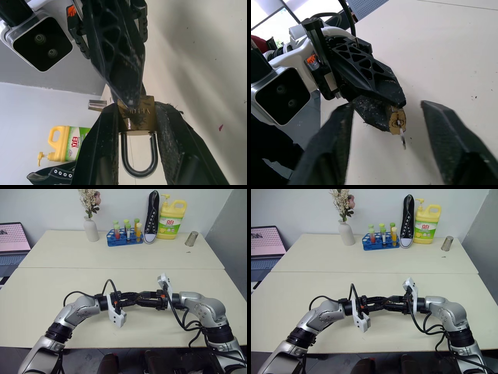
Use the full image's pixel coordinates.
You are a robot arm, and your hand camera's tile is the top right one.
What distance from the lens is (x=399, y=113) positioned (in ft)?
0.324

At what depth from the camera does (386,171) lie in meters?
0.170

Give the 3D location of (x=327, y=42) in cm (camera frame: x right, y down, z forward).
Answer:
(-3.7, -4.2, 12.6)

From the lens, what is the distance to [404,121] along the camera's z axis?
103 millimetres

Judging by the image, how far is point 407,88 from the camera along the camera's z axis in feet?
0.805

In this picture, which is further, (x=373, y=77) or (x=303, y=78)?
(x=303, y=78)

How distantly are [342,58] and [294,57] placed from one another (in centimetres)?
5.2

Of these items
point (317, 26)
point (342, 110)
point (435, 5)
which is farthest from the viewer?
point (435, 5)

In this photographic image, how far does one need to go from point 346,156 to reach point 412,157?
4.37 inches

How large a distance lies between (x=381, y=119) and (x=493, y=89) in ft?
0.467

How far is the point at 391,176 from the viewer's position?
0.163m

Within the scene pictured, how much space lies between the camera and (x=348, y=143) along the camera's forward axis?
0.084 m

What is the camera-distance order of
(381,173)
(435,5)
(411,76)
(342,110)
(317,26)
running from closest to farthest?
1. (342,110)
2. (317,26)
3. (381,173)
4. (411,76)
5. (435,5)

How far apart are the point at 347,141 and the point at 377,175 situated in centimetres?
11.6

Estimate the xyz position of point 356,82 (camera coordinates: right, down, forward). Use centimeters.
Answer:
(-1.0, -0.7, 9.9)

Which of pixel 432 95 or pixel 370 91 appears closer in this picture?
pixel 370 91

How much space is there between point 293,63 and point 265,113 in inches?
1.84

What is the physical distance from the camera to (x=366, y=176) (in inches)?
7.02

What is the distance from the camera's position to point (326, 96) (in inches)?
5.71

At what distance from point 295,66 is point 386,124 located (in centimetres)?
9.4

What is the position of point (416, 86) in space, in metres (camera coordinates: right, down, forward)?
(0.069, -0.010, 0.239)

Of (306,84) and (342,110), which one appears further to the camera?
(306,84)

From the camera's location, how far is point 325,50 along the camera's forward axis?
0.121 meters
